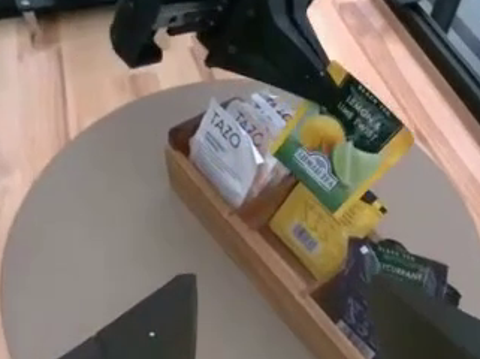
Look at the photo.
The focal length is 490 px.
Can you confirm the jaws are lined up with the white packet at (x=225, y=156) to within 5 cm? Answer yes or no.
Yes.
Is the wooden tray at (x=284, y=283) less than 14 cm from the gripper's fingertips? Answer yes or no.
No.
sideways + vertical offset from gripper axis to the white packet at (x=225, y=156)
Left by 2.5 cm / down by 3.0 cm.
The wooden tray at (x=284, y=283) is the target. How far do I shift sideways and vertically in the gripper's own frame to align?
Right by 1.6 cm / down by 9.8 cm.
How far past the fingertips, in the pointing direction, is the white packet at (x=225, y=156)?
About 24.9 cm.
